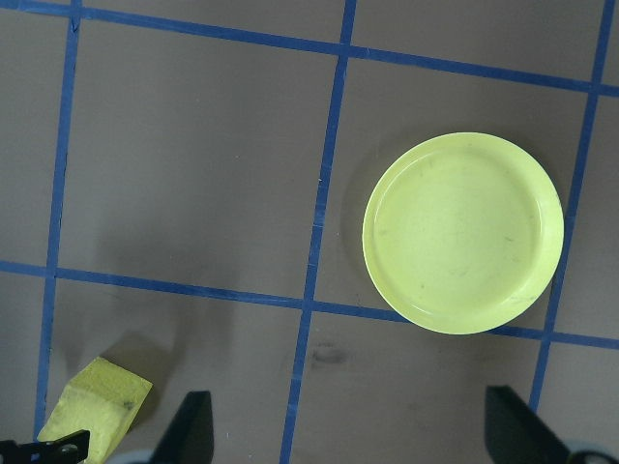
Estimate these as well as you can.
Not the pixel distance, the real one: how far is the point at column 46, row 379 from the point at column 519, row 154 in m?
0.497

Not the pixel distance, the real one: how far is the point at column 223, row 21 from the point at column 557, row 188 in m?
0.345

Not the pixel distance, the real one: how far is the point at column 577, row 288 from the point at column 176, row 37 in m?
0.447

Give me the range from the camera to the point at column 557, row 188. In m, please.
0.424

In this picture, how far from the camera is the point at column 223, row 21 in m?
0.401

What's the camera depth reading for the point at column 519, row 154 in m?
0.405

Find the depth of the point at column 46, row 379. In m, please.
0.435

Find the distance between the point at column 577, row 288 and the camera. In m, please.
0.436

